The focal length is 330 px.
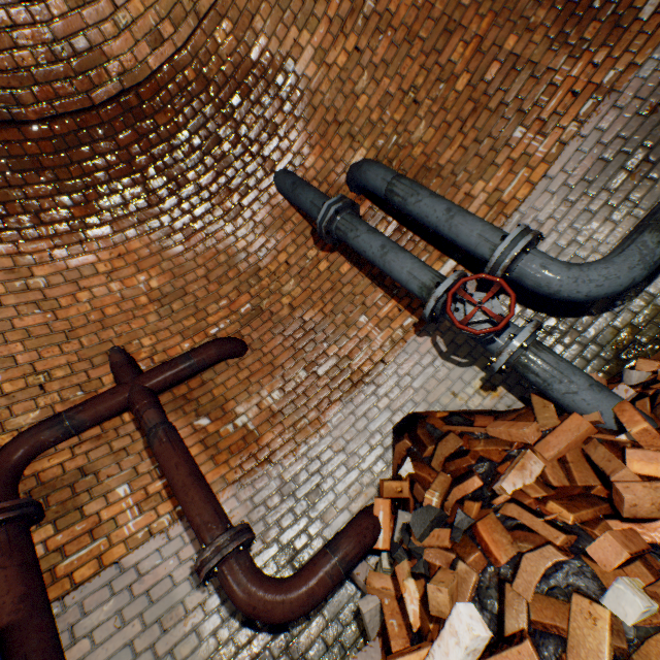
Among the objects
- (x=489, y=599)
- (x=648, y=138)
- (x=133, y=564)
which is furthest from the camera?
(x=648, y=138)

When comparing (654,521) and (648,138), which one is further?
(648,138)

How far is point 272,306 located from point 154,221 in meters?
1.38

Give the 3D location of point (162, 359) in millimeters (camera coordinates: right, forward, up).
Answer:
(-1587, 3125, -278)

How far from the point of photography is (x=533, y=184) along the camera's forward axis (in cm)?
304

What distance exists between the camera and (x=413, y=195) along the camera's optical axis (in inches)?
110

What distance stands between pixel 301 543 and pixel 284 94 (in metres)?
4.01

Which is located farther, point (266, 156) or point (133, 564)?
point (266, 156)

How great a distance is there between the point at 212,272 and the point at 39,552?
250 centimetres

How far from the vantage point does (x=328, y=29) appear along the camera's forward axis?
308 centimetres

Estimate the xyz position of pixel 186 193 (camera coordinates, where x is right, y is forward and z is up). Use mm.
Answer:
(-1395, 3199, 1325)

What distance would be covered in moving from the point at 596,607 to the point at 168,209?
3850 mm

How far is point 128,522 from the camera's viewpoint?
2.40m

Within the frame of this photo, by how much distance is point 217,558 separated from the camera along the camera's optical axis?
1989 mm

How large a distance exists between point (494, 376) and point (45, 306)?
388 centimetres

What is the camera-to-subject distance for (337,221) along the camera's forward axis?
300cm

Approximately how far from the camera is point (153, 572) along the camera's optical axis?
224 cm

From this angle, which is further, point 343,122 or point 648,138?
point 343,122

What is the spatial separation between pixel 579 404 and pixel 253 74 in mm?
3743

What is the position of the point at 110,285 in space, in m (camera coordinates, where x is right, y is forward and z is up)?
(-1.99, 3.00, 0.41)

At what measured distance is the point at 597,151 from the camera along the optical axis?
279 centimetres

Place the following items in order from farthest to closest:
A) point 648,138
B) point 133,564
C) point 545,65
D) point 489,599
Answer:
point 545,65, point 648,138, point 133,564, point 489,599

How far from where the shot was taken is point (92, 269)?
2918 mm
